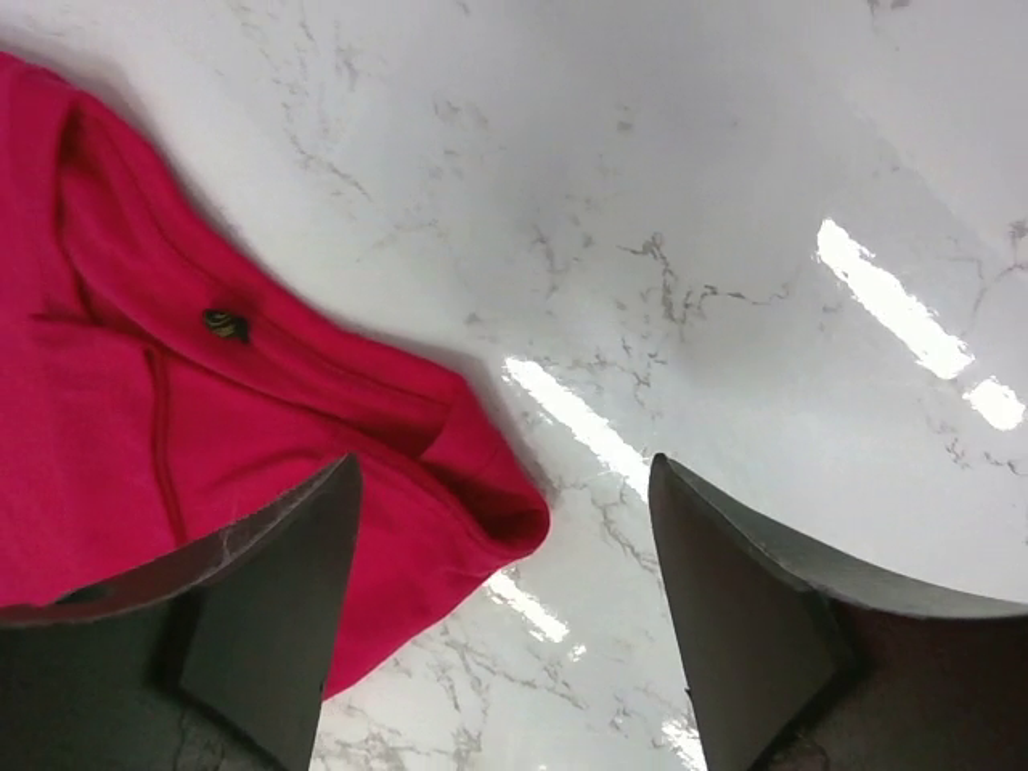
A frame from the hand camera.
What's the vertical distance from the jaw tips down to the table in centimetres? 4.5 centimetres
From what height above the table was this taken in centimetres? 16.8 centimetres
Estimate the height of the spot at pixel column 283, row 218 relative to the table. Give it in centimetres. 0.0 centimetres
